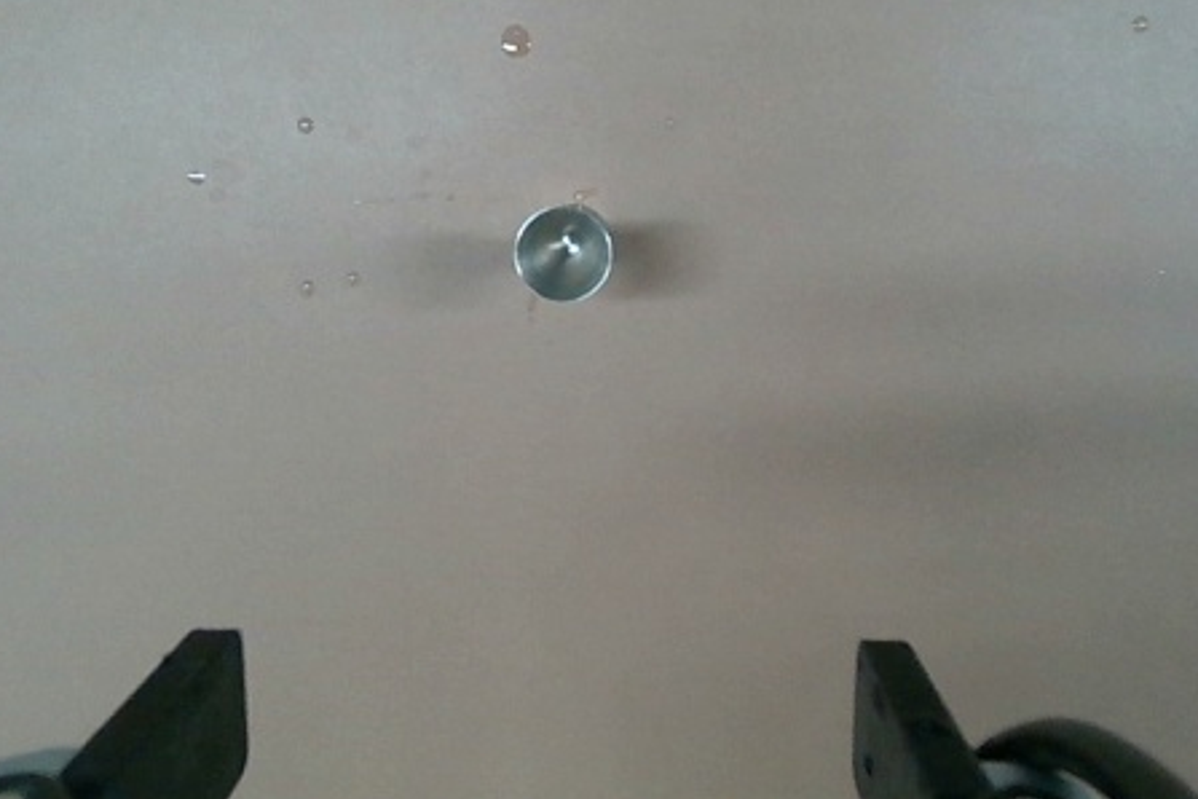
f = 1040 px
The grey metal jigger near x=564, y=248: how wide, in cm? The grey metal jigger near x=564, y=248: about 5.8 centimetres.
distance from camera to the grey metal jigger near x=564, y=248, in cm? 62.3 centimetres or so.
